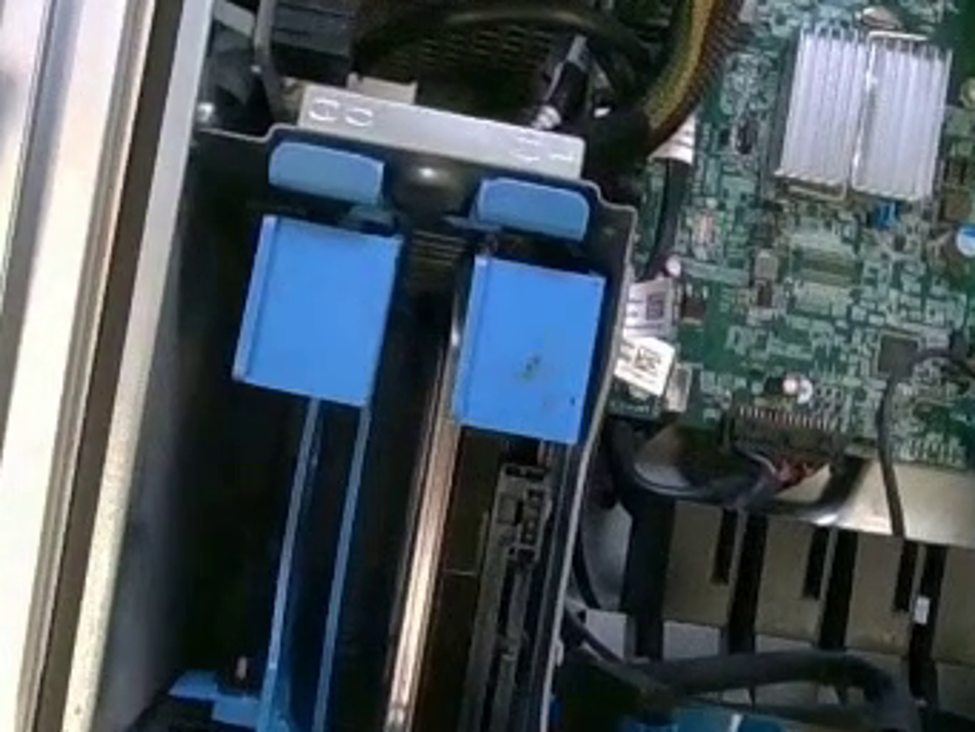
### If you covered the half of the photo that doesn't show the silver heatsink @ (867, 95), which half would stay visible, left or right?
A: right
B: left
A

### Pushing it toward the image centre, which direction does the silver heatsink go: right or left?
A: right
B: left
B

